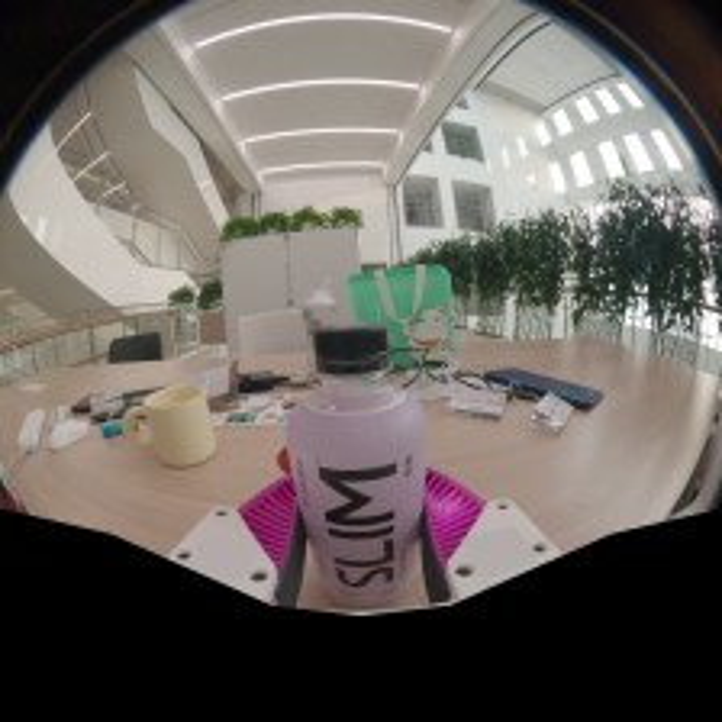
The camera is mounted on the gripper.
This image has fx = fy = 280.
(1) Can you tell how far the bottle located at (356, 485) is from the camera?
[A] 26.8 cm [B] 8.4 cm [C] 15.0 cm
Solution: B
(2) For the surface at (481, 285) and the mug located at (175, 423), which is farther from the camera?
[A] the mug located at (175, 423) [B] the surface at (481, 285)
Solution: B
